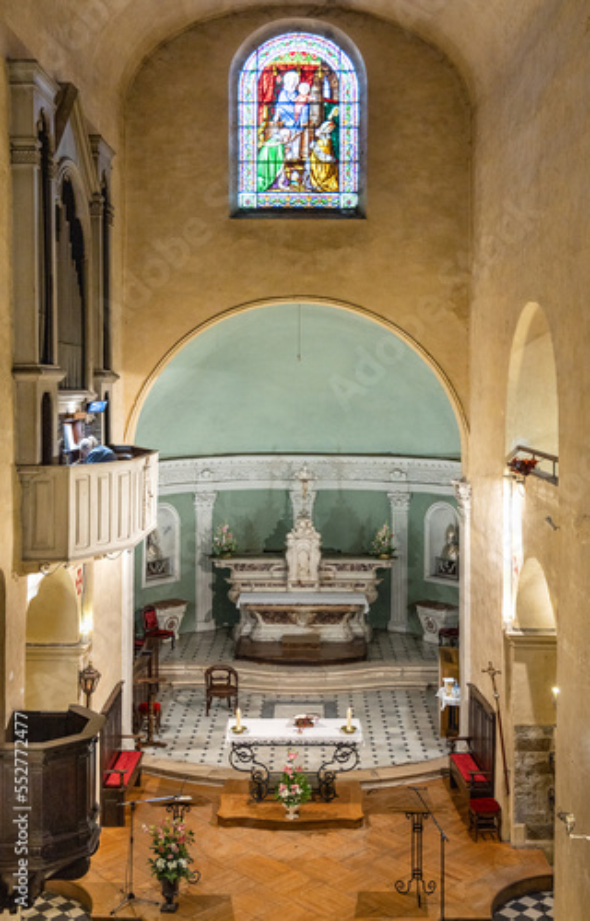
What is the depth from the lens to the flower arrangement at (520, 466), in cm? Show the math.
Opposite edges: (507, 466), (536, 466)
Physical span parallel to the image plane: about 34.8 cm
Apparent span = 536 - 507 = 29 px
Focal length: about 1100 px
Depth = focal length * physical span / apparent span = 1100 * 34.8 / 29 = 1320.0 cm
